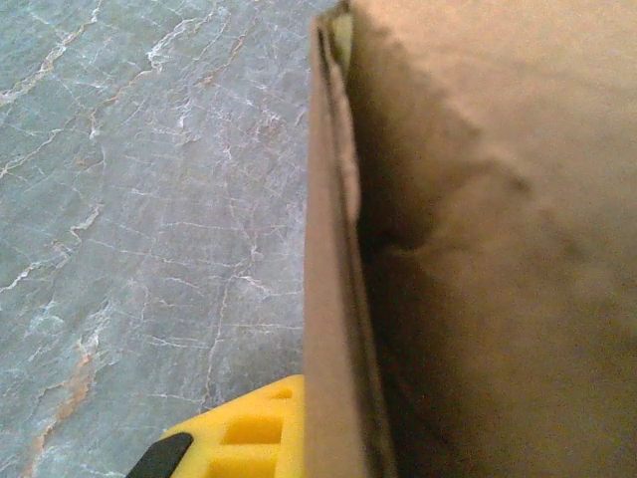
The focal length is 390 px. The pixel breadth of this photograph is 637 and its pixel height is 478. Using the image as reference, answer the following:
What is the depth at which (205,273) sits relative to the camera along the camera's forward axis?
0.16m

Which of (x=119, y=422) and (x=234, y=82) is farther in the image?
(x=234, y=82)

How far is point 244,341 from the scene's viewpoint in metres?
0.15

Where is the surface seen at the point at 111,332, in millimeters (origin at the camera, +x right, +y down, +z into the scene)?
(-76, 35, 147)

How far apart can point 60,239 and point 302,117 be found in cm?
12.2

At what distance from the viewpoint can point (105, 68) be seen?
0.19 metres

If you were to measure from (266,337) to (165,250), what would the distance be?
0.180 ft

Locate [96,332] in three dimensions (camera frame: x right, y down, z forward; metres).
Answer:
(-0.082, 0.035, 0.146)

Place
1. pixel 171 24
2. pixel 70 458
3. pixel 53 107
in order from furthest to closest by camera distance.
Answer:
pixel 171 24 → pixel 53 107 → pixel 70 458

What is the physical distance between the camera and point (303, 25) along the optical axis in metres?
0.22

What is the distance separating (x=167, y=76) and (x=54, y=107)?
0.05 metres

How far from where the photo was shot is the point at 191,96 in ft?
0.63

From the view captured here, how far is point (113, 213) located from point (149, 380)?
70mm

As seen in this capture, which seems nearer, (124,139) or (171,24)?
(124,139)

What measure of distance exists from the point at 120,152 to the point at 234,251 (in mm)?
69

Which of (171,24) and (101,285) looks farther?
(171,24)

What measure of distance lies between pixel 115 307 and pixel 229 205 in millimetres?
61

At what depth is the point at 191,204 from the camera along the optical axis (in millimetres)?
171

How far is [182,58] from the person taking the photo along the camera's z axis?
198mm

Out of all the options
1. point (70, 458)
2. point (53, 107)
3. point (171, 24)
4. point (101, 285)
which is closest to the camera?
point (70, 458)

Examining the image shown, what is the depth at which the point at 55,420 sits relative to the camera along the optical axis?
0.439 feet

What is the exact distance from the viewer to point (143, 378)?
14.3cm

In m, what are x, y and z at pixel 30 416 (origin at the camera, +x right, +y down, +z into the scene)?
(-0.097, 0.061, 0.133)
